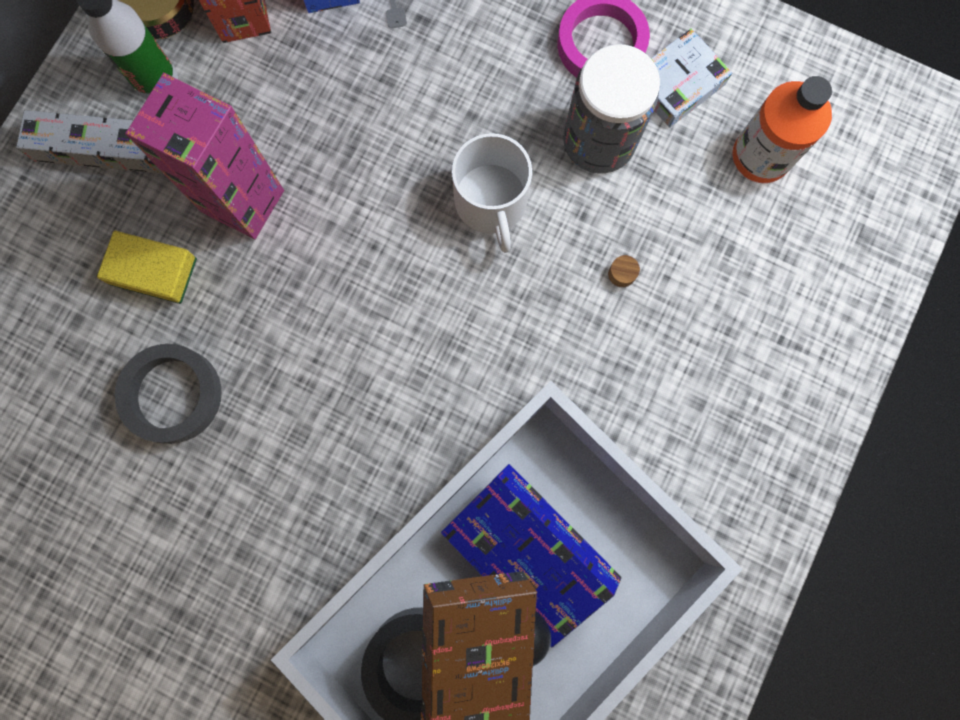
Is the point at (812, 414) nearer the camera than the point at (781, 648), or is it the reverse?

point at (812, 414)

What's the distance to the key at (395, 16) from the camera position (inches)?

37.1

How far away does the box at (81, 142) sit from the point where this was shot (inches)?

34.5

Find the distance between the point at (697, 35) and the camera. Report lengths in inches.

36.0

